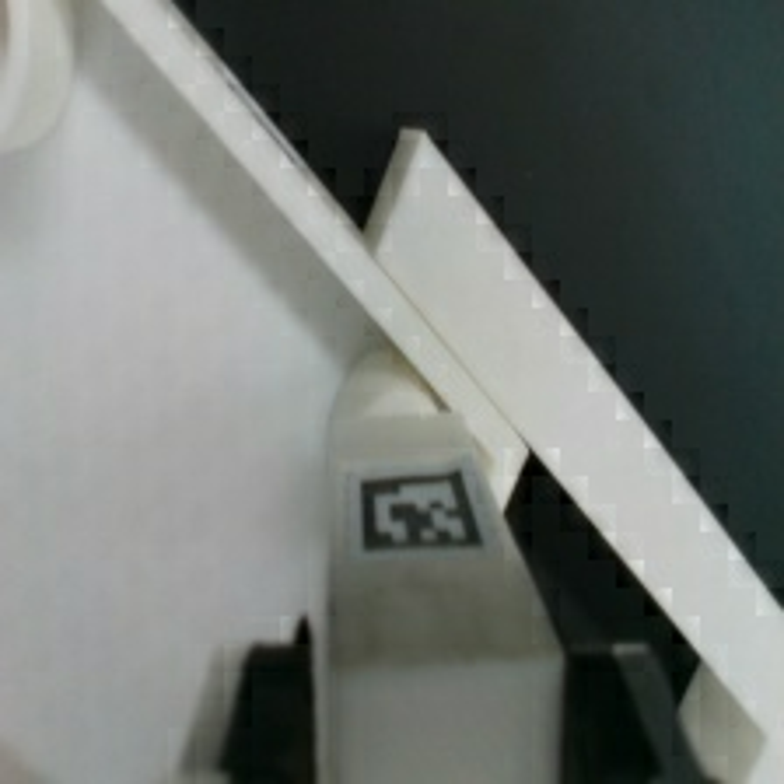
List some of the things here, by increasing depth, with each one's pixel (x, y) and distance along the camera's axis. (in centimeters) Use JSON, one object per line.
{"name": "white cylindrical part", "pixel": [36, 36], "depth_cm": 11.3}
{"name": "white plastic bar", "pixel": [162, 33], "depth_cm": 11.5}
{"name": "white plastic bar", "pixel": [428, 232], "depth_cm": 13.1}

